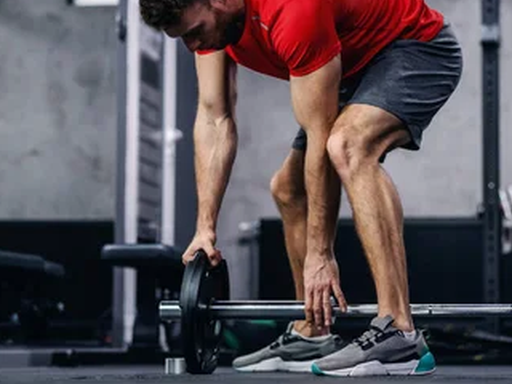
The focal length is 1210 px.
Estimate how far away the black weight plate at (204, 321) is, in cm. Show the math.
Endpoints: (206, 254), (188, 372)
Actual size ≈ 25.2 cm
Apparent size = sqrt((206 - 188)^2 + (372 - 254)^2) = 119 px
Distance from the camera = focal length * actual size / apparent size = 1210 * 25.2 / 119 = 256.2 cm
